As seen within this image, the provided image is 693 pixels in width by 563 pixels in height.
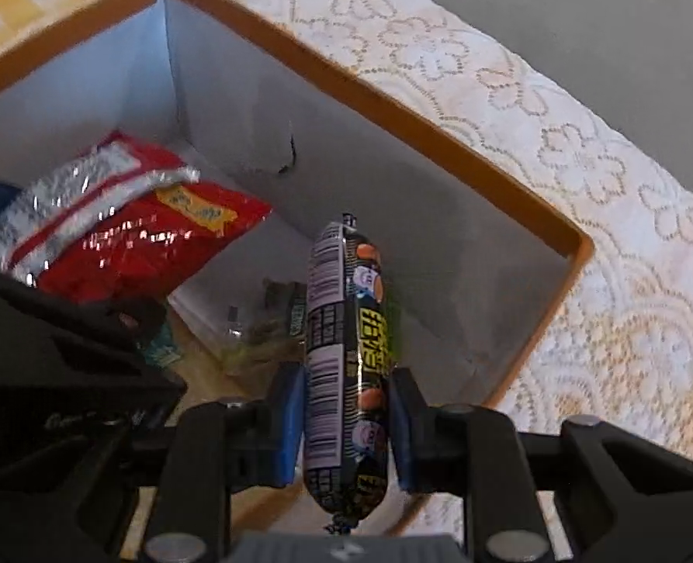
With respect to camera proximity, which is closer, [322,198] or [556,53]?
[322,198]

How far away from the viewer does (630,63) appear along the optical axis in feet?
1.417

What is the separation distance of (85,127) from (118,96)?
0.071 feet

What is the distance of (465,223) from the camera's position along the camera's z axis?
0.678ft

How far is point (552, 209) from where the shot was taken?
178 millimetres

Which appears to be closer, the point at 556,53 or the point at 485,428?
the point at 485,428

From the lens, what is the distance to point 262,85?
232 millimetres

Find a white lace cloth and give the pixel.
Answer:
(629, 217)

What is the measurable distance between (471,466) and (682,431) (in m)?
0.257

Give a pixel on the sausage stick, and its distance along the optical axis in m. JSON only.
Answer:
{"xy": [348, 371], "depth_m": 0.135}

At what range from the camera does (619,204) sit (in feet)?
1.116

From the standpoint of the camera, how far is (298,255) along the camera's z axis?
0.284m

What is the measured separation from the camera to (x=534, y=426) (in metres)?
0.263

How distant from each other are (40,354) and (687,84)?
1.713 feet

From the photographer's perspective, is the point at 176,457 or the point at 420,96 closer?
the point at 176,457

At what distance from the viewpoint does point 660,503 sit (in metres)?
0.063

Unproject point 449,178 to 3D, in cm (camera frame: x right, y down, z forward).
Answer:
(3.6, -3.5, 19.8)

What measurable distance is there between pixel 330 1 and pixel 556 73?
183 millimetres

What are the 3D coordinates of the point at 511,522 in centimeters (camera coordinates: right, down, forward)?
(2.0, 2.9, 6.4)
